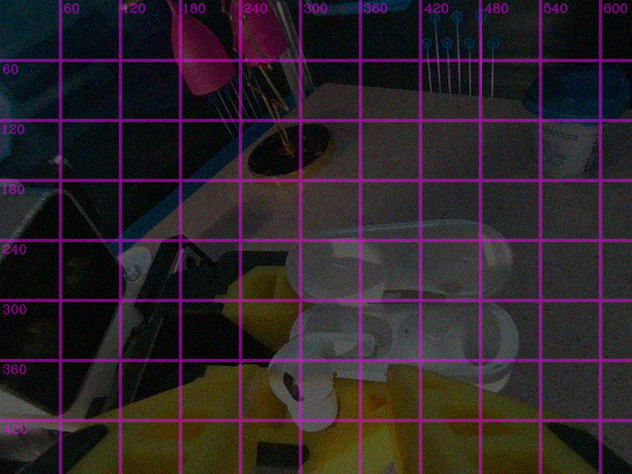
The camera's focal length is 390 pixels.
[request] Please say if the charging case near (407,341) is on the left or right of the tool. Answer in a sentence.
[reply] Relative to my fingers, the charging case near (407,341) is on my right.
